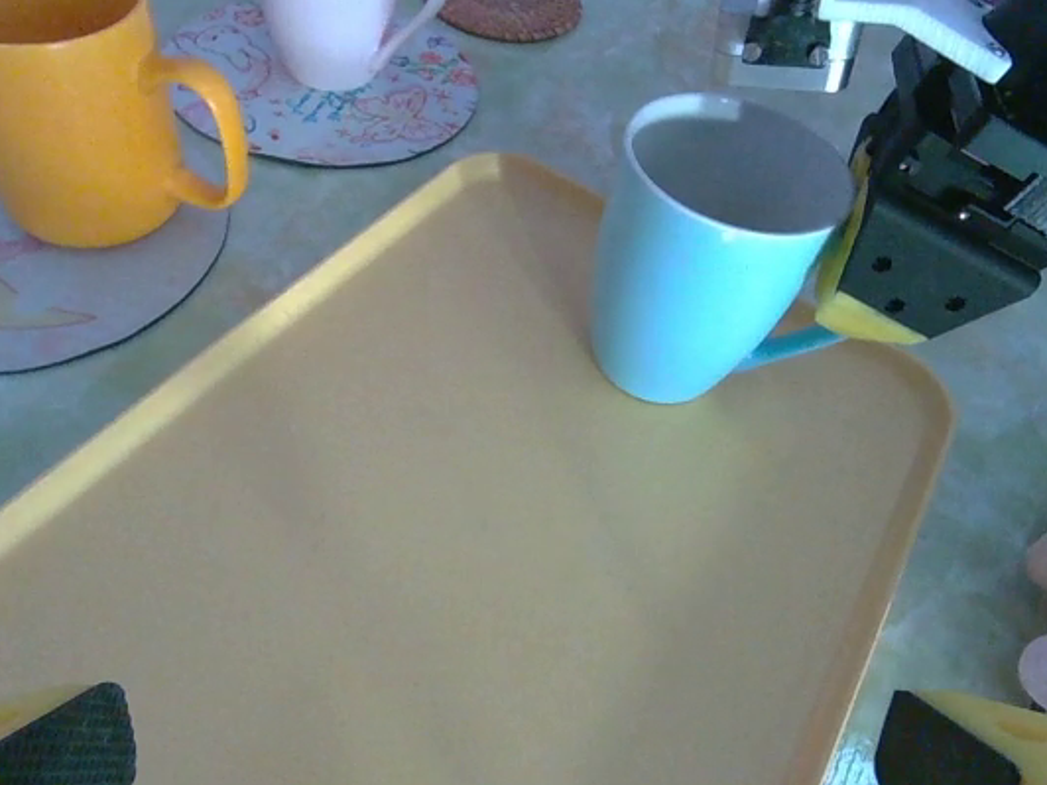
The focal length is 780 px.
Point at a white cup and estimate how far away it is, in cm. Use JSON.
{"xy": [327, 12], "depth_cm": 39.3}
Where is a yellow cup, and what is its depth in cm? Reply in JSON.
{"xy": [52, 71], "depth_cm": 27.3}
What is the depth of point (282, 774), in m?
0.233
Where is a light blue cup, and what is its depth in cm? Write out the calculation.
Pixel: (731, 195)
Edge pixels: (705, 390), (741, 99)
Span in pixels = √((741 − 705)² + (390 − 99)²) = 293 px
Physical span ≈ 11.0 cm
Distance = focal length × physical span / span in pixels = 780 × 11.0 / 293 = 29.3 cm
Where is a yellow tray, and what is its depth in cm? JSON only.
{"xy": [467, 628], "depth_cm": 26.7}
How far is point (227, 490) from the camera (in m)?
0.285
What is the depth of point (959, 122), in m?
0.204
